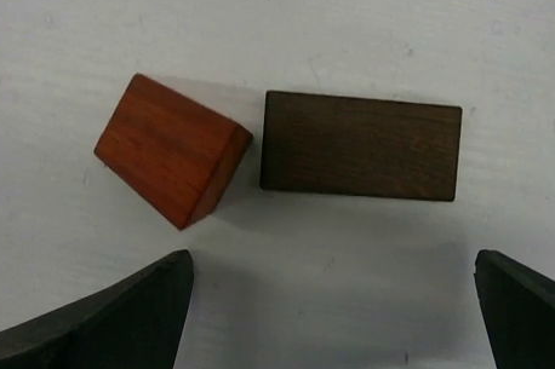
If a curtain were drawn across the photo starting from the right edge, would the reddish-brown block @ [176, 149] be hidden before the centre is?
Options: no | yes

no

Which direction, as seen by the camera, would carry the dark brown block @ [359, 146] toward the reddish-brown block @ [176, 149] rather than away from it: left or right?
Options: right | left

left

